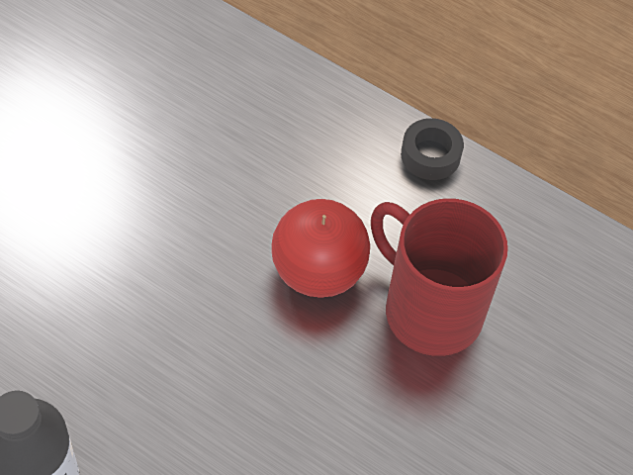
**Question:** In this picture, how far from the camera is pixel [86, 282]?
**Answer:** about 100 cm

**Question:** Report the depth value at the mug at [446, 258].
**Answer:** about 101 cm

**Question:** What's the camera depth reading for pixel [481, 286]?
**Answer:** about 90 cm

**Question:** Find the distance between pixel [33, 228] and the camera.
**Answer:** about 103 cm

